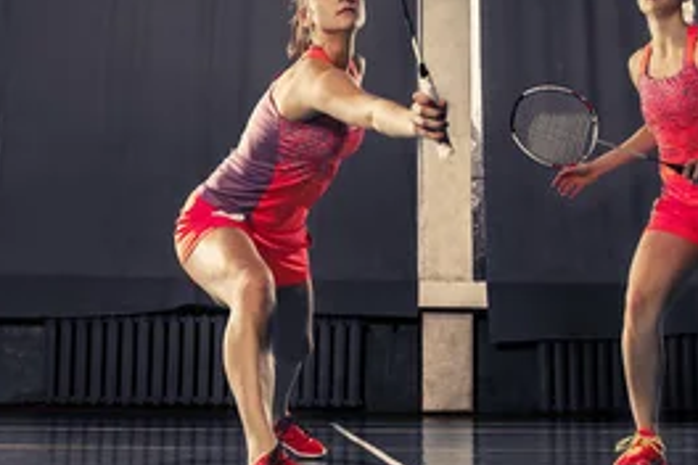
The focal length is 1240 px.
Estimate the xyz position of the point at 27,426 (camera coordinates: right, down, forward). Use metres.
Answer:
(-1.23, 0.74, 4.89)

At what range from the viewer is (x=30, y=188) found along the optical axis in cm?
631

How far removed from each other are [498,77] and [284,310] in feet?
12.5

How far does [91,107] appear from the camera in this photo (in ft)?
21.0

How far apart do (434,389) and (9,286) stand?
2187mm

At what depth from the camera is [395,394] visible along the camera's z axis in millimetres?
6481

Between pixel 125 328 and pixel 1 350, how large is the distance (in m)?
0.63

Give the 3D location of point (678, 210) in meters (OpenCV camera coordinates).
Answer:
(0.81, -0.05, 3.01)

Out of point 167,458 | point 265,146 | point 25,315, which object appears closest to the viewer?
point 265,146

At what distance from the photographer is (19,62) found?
6444mm

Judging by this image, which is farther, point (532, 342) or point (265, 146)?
point (532, 342)

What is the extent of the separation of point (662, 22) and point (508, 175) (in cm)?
332

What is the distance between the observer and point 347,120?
2264 mm

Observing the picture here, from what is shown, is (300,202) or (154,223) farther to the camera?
(154,223)

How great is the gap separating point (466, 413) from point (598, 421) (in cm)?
72

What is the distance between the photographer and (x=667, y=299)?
3005 millimetres

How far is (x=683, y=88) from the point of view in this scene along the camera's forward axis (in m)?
3.00

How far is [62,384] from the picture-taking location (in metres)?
6.43

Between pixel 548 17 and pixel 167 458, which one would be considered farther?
pixel 548 17

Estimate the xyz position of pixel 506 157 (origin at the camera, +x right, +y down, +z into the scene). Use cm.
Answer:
(82, -39, 637)

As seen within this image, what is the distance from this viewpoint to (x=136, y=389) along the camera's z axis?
6422mm

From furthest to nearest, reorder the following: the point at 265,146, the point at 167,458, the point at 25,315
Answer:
the point at 25,315
the point at 167,458
the point at 265,146

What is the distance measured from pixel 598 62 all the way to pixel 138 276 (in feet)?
8.78
